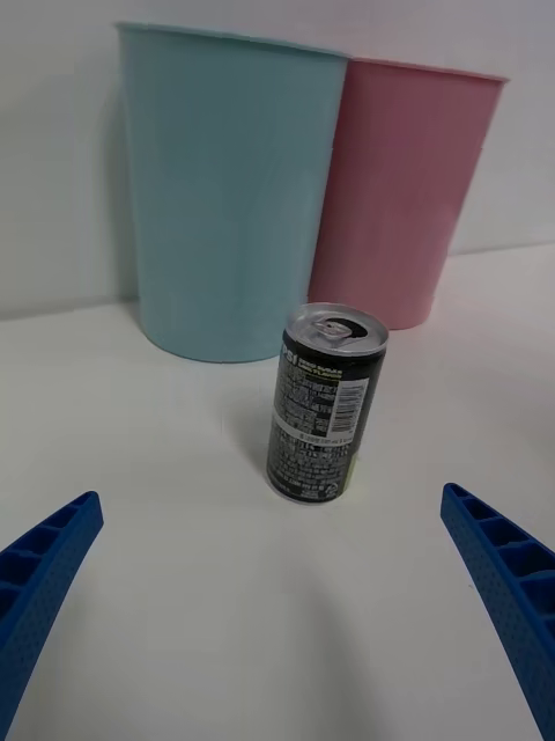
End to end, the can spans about 11.2 centimetres.
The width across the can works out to 4.9 centimetres.
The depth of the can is 21.2 centimetres.
